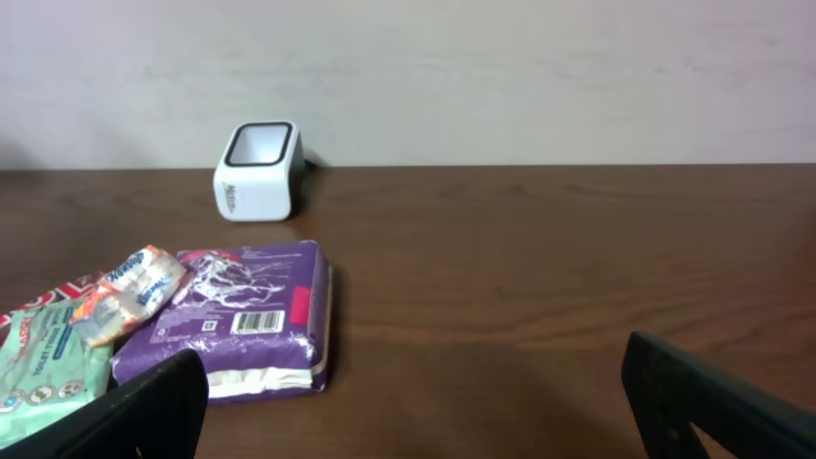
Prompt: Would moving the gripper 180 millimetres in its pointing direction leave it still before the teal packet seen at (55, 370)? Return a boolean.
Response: False

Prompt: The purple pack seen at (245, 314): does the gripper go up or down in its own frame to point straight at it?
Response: Down.

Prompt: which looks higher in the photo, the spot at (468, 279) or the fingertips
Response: The spot at (468, 279).

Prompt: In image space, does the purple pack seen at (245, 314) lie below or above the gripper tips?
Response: Above.

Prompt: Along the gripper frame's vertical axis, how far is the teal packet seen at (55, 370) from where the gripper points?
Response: Down 128 millimetres.

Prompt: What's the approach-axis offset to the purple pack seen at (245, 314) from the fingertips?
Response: 153 millimetres.

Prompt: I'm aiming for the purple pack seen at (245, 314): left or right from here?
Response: Left.

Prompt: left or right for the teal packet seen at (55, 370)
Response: Left.

